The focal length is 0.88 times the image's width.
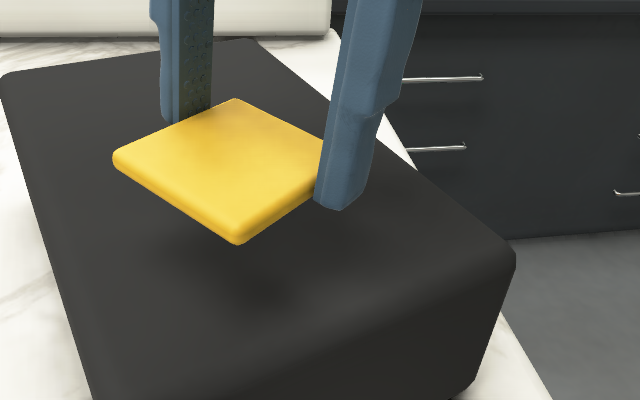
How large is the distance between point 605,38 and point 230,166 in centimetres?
140.3

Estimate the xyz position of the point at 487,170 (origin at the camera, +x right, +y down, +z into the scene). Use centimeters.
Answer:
(44.9, -7.9, 151.5)

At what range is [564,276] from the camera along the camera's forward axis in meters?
1.592

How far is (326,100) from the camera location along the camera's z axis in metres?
0.349

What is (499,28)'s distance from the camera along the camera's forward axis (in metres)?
1.272

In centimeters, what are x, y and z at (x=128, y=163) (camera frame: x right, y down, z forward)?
(-6.3, -1.2, 18.5)

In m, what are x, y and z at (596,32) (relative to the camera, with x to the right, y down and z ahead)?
(0.649, -0.393, 1.326)

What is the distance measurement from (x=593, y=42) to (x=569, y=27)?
0.279 feet

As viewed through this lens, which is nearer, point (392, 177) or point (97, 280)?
point (97, 280)

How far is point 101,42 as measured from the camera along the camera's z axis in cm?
65.3

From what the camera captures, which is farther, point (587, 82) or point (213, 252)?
point (587, 82)

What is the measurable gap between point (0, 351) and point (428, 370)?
0.742 feet

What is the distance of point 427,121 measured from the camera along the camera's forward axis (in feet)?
4.542

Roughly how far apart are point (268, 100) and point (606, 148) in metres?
1.459

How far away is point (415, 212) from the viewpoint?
0.261 metres

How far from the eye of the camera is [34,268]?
1.166 feet

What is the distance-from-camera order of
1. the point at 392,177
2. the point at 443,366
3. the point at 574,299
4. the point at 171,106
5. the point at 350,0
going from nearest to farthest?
the point at 350,0
the point at 171,106
the point at 443,366
the point at 392,177
the point at 574,299

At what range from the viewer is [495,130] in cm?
144.0

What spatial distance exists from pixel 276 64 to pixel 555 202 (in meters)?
1.441

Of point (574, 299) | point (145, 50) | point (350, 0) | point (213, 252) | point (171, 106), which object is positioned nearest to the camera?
point (350, 0)

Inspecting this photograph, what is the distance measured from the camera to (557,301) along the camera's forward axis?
1511 millimetres

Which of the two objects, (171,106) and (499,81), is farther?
(499,81)

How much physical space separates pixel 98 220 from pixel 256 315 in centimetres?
8.7
